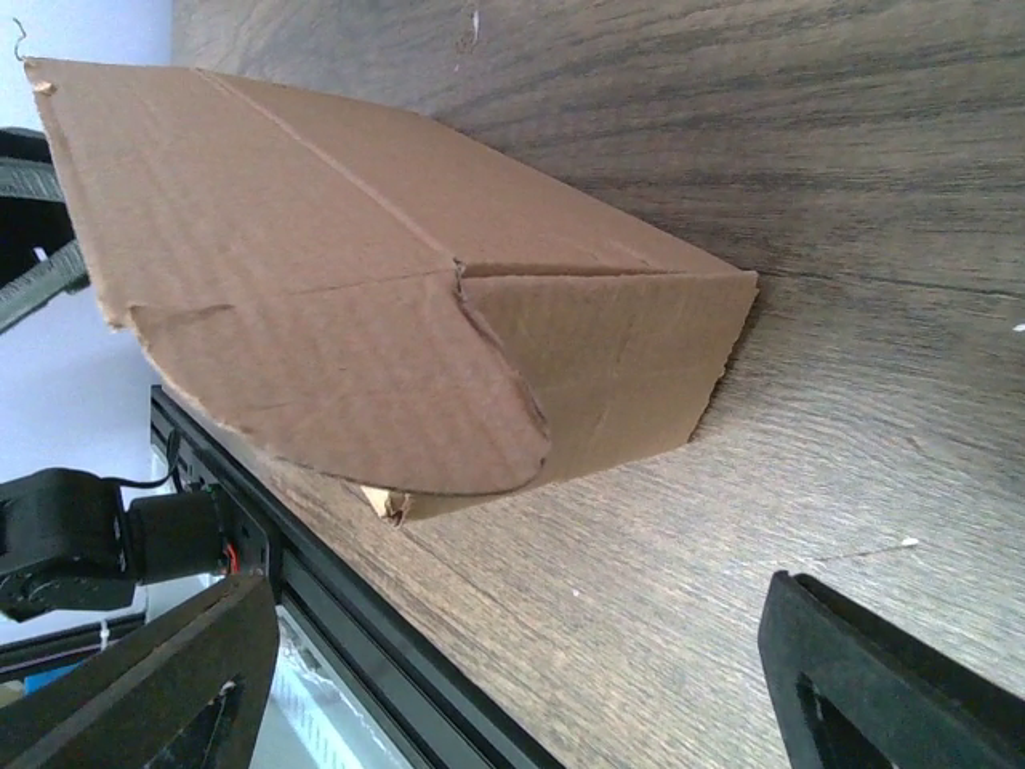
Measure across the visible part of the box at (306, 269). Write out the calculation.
True span ≈ 15.6 cm
Endpoints: (51, 147), (675, 446)
Apparent span = √((675 − 51)² + (446 − 147)²) = 692 px
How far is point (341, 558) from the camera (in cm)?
34.8
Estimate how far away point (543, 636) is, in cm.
22.5
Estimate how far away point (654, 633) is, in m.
0.188
